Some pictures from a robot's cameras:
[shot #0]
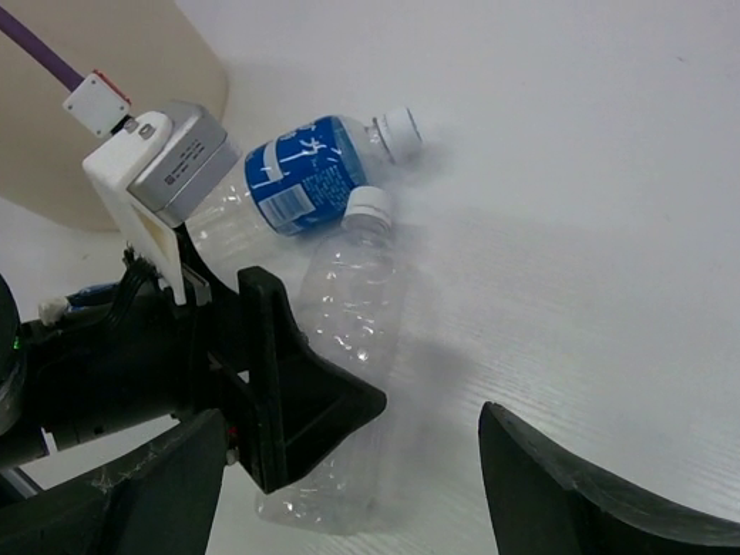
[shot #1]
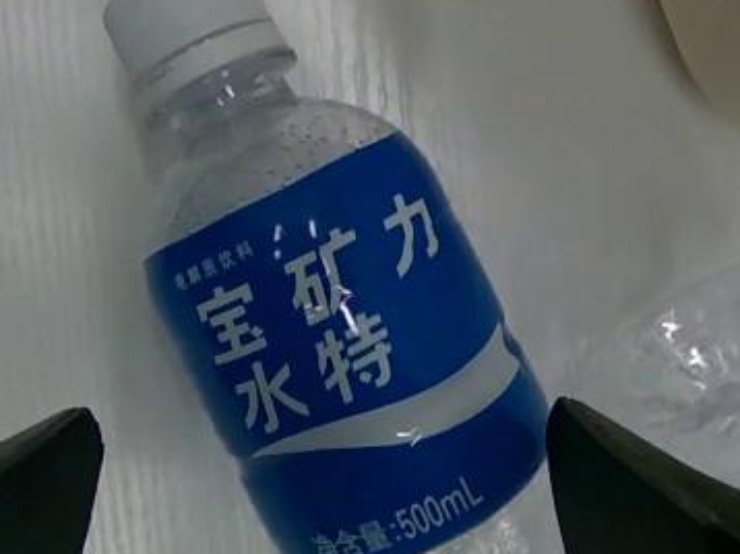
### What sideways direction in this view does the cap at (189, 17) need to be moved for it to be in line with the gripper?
right

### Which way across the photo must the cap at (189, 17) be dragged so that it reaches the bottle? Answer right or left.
right

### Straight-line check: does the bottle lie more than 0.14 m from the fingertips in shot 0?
yes

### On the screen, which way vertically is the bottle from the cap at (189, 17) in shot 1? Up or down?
down

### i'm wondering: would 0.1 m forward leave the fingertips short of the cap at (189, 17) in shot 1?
no

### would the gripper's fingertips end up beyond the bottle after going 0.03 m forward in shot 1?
yes

